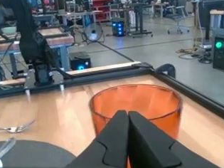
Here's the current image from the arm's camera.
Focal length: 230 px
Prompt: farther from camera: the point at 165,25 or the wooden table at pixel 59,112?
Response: The point at 165,25

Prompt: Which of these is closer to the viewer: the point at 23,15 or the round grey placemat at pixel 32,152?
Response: The round grey placemat at pixel 32,152

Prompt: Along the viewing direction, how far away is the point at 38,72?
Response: 771 millimeters

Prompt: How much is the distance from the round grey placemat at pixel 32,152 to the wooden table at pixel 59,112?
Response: 175 millimeters

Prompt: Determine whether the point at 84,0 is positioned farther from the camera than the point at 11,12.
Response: Yep

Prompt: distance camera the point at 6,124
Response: 588 millimeters

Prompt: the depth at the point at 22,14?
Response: 627 millimeters

